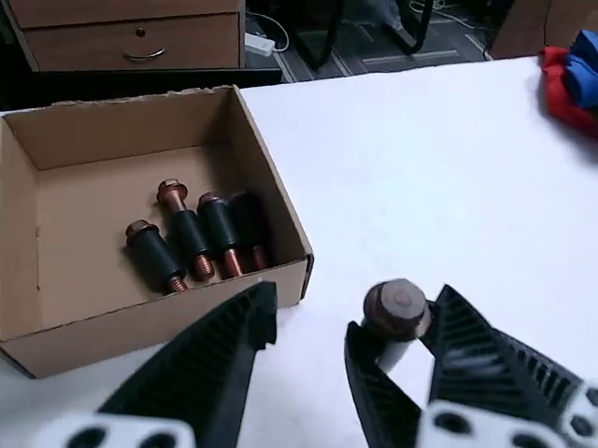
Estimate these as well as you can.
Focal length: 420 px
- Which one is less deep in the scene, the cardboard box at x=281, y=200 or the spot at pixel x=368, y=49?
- the cardboard box at x=281, y=200
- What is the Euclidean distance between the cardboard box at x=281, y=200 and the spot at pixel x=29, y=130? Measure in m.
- 0.166 m
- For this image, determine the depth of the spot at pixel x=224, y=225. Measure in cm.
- 26.6 cm
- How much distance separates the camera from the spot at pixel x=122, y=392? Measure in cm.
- 8.5 cm
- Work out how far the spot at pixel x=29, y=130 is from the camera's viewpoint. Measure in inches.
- 10.4 in
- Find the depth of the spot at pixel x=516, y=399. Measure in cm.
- 8.1 cm
